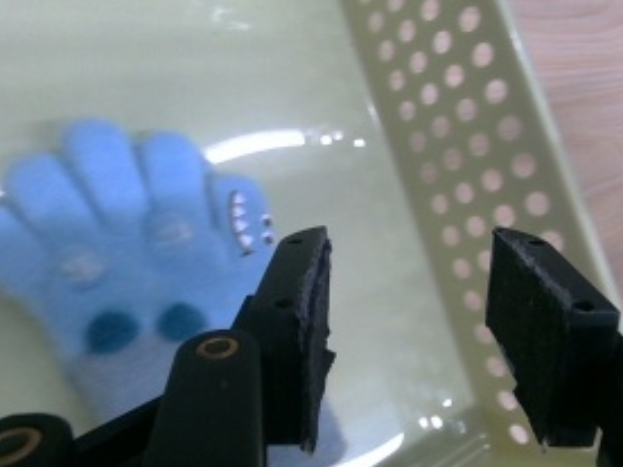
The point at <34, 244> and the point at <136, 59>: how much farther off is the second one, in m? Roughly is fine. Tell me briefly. 0.05 m more distance.
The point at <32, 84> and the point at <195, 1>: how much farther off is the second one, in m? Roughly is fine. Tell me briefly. 0.03 m more distance.
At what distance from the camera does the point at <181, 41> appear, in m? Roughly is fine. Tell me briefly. It's 0.21 m away.
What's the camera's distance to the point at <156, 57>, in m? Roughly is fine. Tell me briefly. Roughly 0.20 m.
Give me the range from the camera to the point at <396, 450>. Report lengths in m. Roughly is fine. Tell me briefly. Roughly 0.20 m from the viewpoint.
